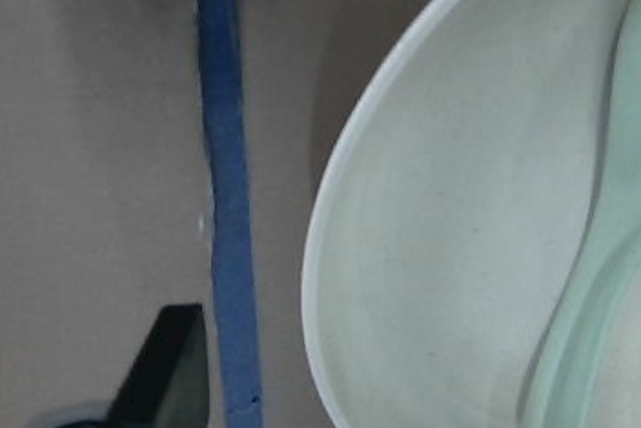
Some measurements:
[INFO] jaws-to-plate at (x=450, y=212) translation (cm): right by 1 / up by 1 / forward by 5
